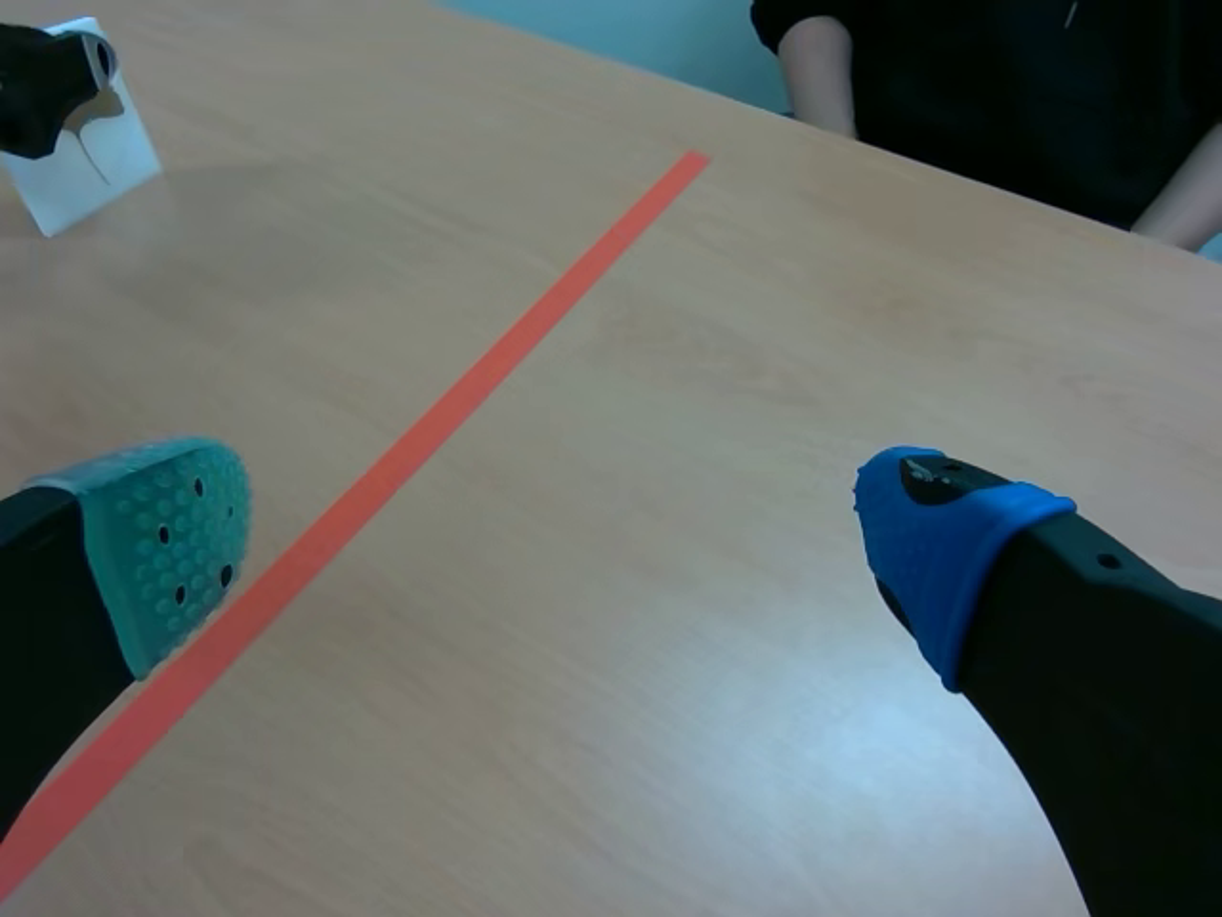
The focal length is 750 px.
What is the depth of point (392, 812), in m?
0.28
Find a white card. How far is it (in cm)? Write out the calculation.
Pixel: (96, 163)
Edge pixels: (17, 188), (137, 113)
Span in the image = √((137 - 17)² + (188 - 113)²) = 142 px
True span ≈ 8.6 cm
Distance from the camera = focal length · true span / span in the image = 750 · 8.6 / 142 = 45.4 cm
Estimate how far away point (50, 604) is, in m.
0.08
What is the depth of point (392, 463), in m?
0.37
